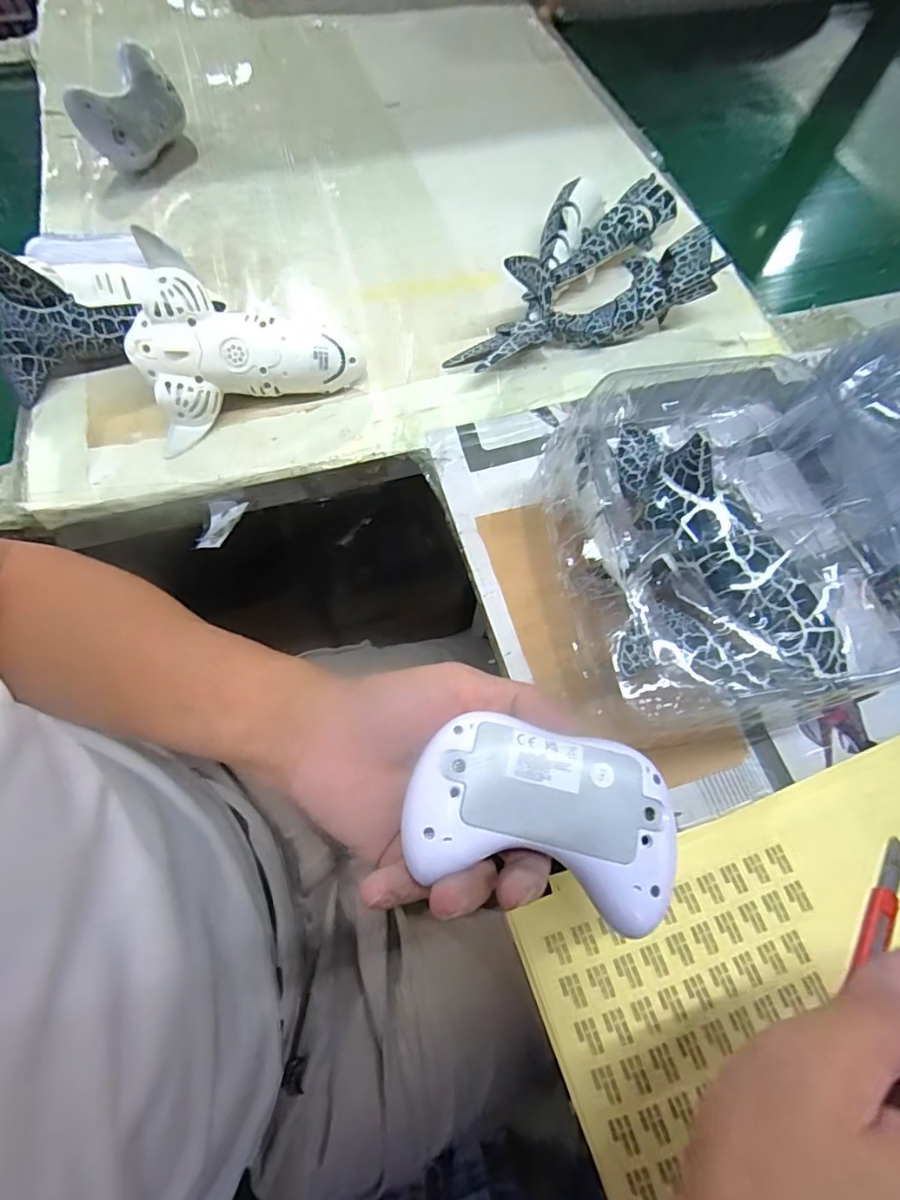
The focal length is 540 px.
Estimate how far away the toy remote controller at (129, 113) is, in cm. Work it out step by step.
Edge pixels: (71, 87), (141, 173)
Actual size: about 10.9 cm
Size in the image = sqrt((141 - 71)^2 + (173 - 87)^2) = 111 px
Depth = focal length * actual size / size in the image = 540 * 10.9 / 111 = 53.0 cm
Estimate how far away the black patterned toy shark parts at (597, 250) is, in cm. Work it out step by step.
Edge pixels: (447, 359), (676, 216)
Actual size: about 22.4 cm
Size in the image = sqrt((676 - 447)^2 + (359 - 216)^2) = 270 px
Depth = focal length * actual size / size in the image = 540 * 22.4 / 270 = 44.8 cm
